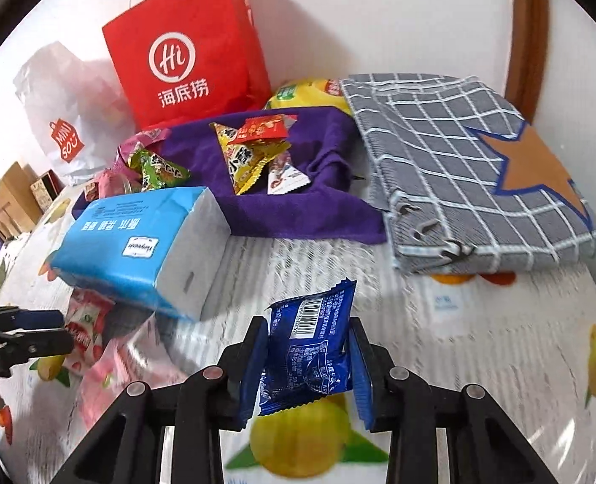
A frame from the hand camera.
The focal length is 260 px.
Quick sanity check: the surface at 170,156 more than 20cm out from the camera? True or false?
True.

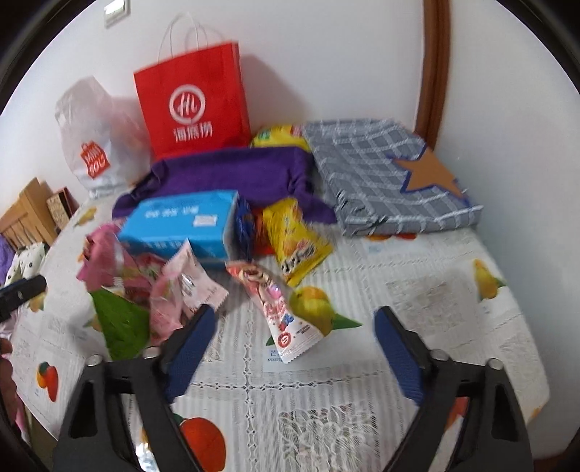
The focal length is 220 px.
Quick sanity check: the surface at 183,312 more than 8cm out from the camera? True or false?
True.

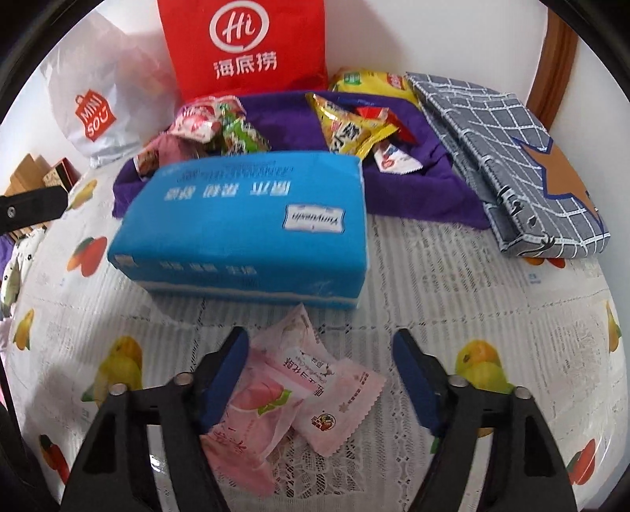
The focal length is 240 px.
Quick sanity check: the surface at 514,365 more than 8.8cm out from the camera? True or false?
True.

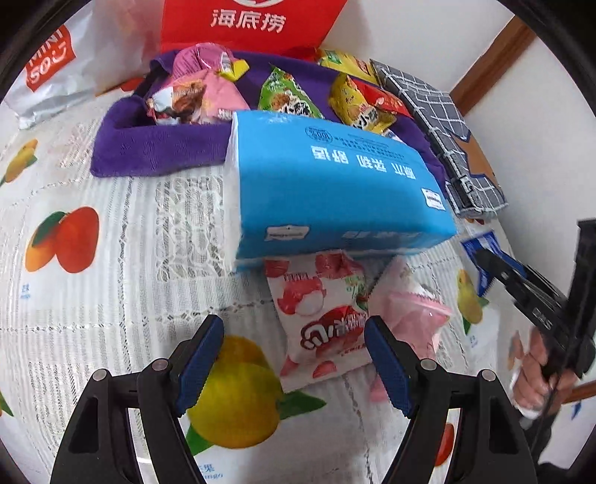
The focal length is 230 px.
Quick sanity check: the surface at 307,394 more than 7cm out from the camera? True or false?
True.

